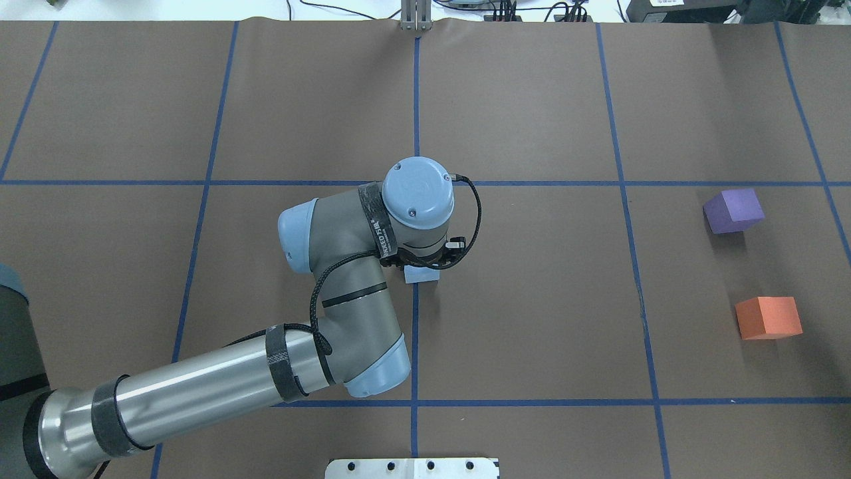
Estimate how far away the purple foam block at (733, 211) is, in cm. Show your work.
Actual size ≈ 7.4 cm
Edge pixels: (730, 191), (736, 231)
Size in pixels = √((736 − 730)² + (231 − 191)²) = 40 px
Focal length ≈ 460 px
Distance = focal length × actual size / size in pixels = 460 × 7.4 / 40 = 85.1 cm
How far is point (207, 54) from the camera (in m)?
1.00
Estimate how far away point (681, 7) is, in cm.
111.7
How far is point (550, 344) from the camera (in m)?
0.79
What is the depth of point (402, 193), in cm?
48.4
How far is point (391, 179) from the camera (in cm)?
48.8
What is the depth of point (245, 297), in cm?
81.8
